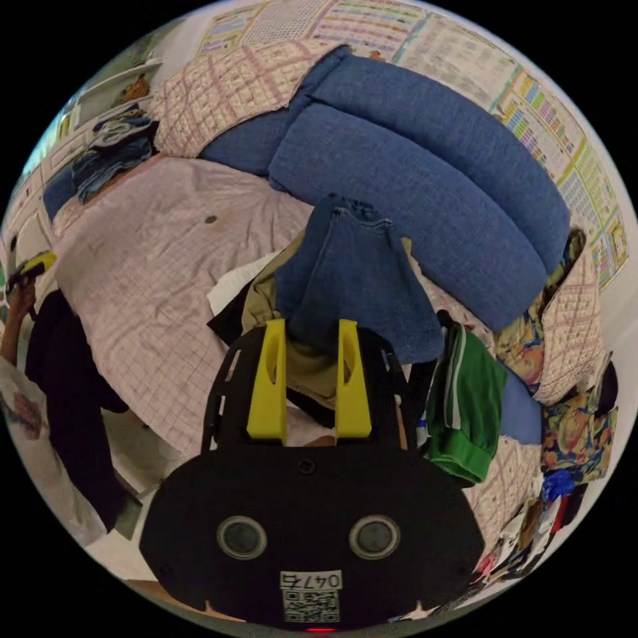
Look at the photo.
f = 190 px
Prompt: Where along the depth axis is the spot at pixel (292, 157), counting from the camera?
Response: I'd say 64.8 cm.

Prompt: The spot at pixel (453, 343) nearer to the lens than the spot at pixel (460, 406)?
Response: no

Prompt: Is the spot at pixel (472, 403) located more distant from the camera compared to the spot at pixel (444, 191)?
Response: no

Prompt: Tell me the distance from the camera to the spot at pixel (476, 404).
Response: Looks like 39.4 cm.

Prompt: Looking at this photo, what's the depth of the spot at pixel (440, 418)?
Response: 40.3 cm.

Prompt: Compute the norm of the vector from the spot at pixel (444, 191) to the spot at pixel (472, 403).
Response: Somewhere around 78.9 cm.

